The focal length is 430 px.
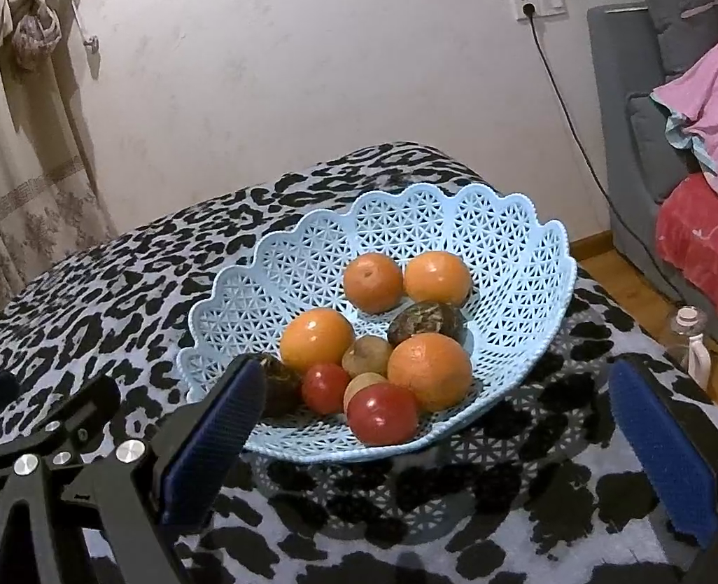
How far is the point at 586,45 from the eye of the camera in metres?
1.05

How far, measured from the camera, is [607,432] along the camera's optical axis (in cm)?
15.8

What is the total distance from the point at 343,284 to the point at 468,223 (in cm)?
9.2

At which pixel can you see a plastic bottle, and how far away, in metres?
[691,340], 0.744 metres

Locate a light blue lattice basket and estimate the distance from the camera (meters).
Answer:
(493, 228), 0.260 meters

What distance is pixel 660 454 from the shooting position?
0.07m

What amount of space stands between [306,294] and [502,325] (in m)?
0.14

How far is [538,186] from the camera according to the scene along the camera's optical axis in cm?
128.5

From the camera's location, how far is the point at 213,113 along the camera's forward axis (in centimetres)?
116.4

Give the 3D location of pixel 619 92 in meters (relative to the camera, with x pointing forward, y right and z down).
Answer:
(1.016, 0.770, -0.590)

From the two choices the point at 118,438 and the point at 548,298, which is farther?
the point at 118,438

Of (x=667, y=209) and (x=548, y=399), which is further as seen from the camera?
(x=667, y=209)

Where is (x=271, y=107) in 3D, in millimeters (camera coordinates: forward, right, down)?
(1161, -272, -525)

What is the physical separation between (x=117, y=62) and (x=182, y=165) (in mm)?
419

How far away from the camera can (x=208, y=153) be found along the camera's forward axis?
1225 millimetres

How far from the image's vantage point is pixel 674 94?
0.84m

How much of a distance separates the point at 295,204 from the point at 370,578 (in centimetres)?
42.0

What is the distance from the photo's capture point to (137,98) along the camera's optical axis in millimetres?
1130

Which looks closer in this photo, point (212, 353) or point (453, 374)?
point (453, 374)

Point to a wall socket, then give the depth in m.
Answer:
(541, 3), 0.988 m
